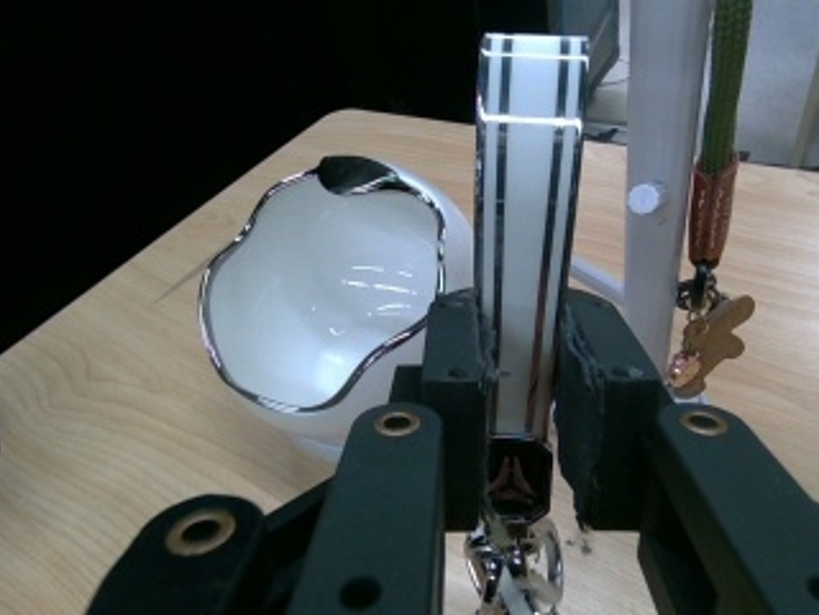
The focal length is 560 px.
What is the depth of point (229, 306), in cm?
27.3
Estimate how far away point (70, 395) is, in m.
0.351
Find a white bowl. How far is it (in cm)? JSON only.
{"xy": [316, 308], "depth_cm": 31.0}
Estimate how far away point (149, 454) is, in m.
0.307
